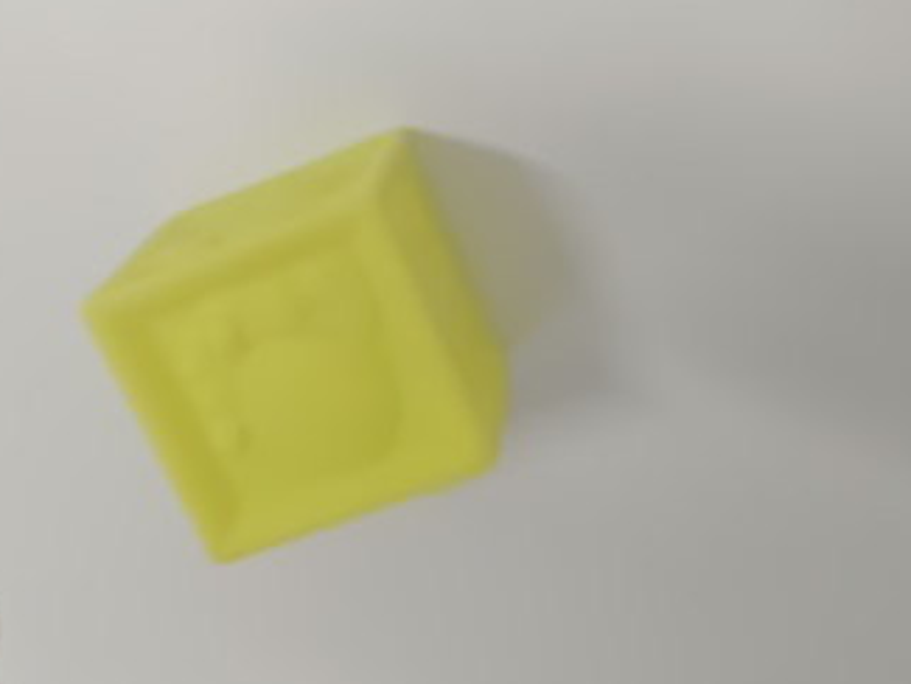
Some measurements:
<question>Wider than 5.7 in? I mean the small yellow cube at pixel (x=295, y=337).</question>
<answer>no</answer>
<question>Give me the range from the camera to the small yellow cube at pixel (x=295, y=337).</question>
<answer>24.0 cm</answer>
